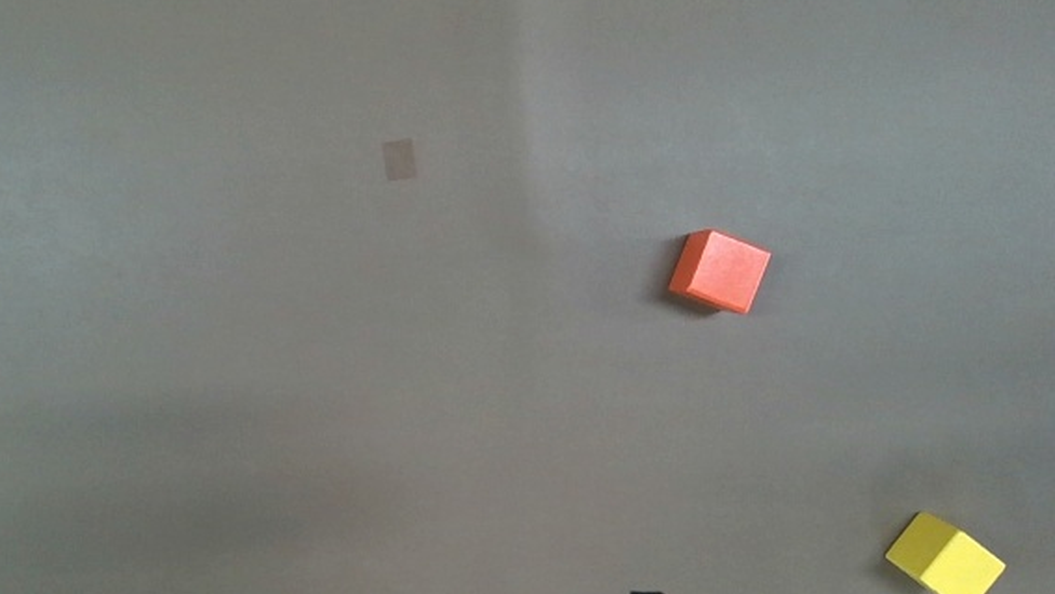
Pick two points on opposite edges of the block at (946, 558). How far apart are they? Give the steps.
Actual size ≈ 4.9 cm
Edges: (927, 586), (964, 535)
Size in pixels = √((964 − 927)² + (586 − 535)²) = 63 px
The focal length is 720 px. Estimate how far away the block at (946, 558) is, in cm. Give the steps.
Distance = focal length × actual size / size in pixels = 720 × 4.9 / 63 = 56.0 cm
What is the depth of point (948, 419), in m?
0.588
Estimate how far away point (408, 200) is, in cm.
55.7
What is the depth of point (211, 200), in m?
0.553
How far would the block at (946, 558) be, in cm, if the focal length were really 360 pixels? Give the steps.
Distance = focal length × actual size / size in pixels = 360 × 4.9 / 63 = 28.0 cm
